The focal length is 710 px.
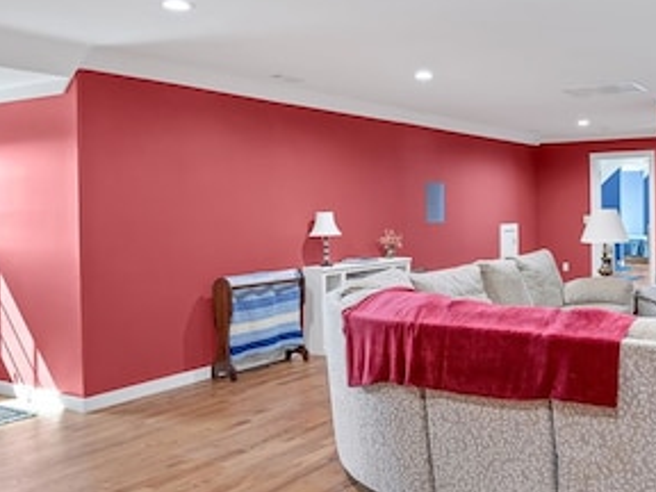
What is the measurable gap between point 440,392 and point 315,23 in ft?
7.75

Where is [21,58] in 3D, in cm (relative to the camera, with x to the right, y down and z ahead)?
(-179, -114, 487)

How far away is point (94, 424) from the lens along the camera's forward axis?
493cm

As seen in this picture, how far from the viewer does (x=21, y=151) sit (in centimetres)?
569

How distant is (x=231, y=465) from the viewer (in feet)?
12.9

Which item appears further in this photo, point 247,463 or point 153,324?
point 153,324

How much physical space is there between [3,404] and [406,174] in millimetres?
4214

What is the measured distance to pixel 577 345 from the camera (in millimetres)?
2389

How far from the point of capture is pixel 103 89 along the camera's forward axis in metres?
5.31

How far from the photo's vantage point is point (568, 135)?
9501 mm

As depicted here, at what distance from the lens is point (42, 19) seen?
4378 mm

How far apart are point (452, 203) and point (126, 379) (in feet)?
14.5

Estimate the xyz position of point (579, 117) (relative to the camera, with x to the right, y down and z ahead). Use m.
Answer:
(2.90, -1.50, 7.84)

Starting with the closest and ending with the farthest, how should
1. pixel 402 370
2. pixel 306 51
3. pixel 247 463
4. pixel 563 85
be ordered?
pixel 402 370, pixel 247 463, pixel 306 51, pixel 563 85

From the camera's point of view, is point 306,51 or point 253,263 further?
point 253,263

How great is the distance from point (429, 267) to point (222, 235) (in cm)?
295

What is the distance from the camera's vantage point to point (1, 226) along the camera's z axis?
232 inches

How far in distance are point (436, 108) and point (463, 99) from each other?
66 centimetres

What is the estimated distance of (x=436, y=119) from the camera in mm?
8051

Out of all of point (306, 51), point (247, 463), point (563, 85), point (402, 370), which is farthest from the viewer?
point (563, 85)

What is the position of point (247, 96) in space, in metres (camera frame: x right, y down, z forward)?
(-0.61, -1.23, 6.15)

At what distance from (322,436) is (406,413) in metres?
1.41

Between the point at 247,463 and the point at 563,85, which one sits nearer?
the point at 247,463
